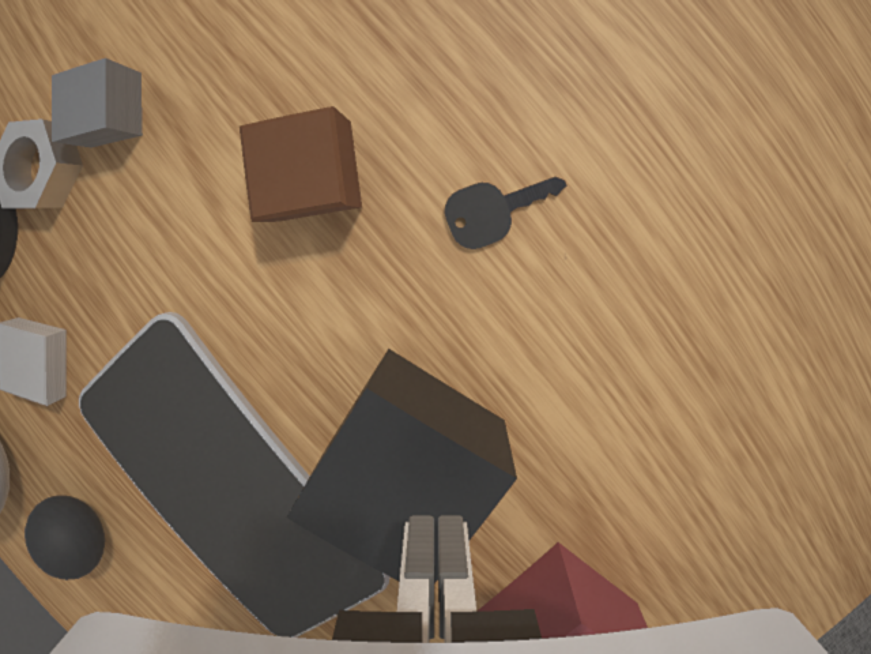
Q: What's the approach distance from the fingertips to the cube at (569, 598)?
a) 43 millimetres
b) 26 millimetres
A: a
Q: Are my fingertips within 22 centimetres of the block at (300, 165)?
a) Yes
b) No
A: a
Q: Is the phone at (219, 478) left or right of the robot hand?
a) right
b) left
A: b
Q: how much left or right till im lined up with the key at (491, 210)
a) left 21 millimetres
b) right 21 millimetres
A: b
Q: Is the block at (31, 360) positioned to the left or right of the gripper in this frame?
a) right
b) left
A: b
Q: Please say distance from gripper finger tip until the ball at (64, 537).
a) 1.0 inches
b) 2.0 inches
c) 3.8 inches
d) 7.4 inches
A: d
